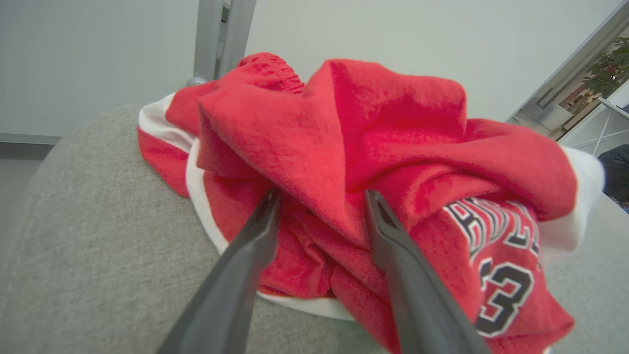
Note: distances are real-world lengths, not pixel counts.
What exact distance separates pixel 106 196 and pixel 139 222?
2.4cm

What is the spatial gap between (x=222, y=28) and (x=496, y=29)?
625 mm

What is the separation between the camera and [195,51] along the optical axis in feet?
1.351

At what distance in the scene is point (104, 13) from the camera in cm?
33.3

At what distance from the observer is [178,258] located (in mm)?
108

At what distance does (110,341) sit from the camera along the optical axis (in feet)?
0.285

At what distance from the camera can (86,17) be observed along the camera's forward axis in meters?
0.328

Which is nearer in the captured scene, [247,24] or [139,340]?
[139,340]

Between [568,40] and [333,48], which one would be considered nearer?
[333,48]

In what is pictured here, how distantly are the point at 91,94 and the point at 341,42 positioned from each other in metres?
0.475

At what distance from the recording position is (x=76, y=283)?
94 mm

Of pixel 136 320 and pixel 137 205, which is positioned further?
pixel 137 205

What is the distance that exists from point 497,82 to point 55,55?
101.4 cm

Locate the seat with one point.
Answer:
[99, 221]

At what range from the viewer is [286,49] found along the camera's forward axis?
0.457 metres

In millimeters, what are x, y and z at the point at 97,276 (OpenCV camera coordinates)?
(-92, 34, 97)

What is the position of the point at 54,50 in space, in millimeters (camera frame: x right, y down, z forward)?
(-404, -225, 341)

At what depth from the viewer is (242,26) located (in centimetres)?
40.8
